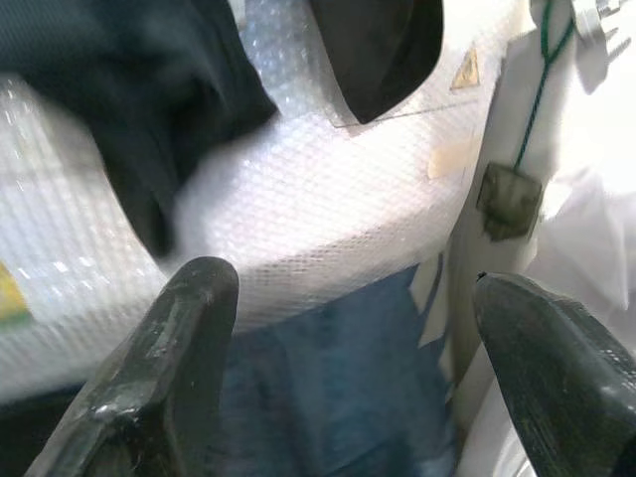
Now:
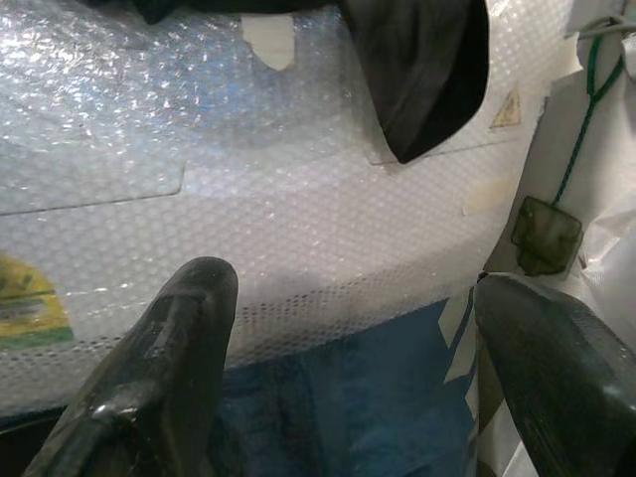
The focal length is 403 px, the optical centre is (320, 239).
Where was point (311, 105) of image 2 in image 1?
[268, 66]
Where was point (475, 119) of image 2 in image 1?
[435, 80]
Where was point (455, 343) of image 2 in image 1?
[427, 308]
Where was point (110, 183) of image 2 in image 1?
[60, 147]
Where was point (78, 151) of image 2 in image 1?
[20, 116]
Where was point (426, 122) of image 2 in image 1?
[386, 80]
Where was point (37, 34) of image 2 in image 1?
out of view
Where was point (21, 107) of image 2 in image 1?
out of view
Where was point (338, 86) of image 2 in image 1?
[293, 46]
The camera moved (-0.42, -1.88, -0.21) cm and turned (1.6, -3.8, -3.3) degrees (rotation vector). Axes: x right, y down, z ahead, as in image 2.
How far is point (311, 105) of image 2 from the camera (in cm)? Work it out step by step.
Match in image 1: (268, 66)
Lens distortion: small
Corrected for the turn = (268, 66) rotated by (-1.6, 3.8, 3.3) degrees = (305, 78)
Shift in y = 78 − 105 = -27 px
Pixels from centre = 78 − 239 = -161 px
Depth = (focal length × move down − pixels from centre × move ahead) ÷ shift = (403 × (-1.88) − (-161) × (-0.21)) ÷ (-27) = (-757.64 − 33.81) ÷ (-27) = -791.45 ÷ (-27) = 29.3 cm
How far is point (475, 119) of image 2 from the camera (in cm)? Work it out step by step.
Match in image 1: (435, 80)
Lens distortion: small
Corrected for the turn = (435, 80) rotated by (-1.6, 3.8, 3.3) degrees = (472, 97)
Shift in y = 97 − 119 = -22 px
Pixels from centre = 97 − 239 = -142 px
Depth = (focal length × move down − pixels from centre × move ahead) ÷ shift = (403 × (-1.88) − (-142) × (-0.21)) ÷ (-22) = (-757.64 − 29.82) ÷ (-22) = -787.46 ÷ (-22) = 35.8 cm
